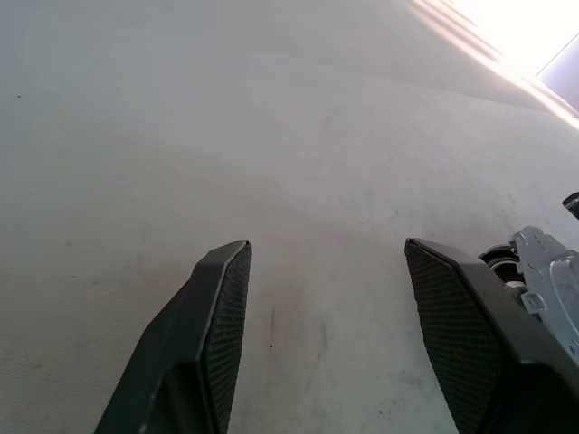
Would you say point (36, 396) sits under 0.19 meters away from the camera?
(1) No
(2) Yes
2
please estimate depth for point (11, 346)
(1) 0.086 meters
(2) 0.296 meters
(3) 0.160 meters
1
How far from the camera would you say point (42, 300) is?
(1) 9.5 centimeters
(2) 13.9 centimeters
1
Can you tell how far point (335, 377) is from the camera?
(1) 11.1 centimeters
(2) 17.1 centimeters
1
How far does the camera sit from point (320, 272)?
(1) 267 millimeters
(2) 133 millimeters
2
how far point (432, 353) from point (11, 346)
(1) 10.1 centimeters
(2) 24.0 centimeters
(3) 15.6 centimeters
1
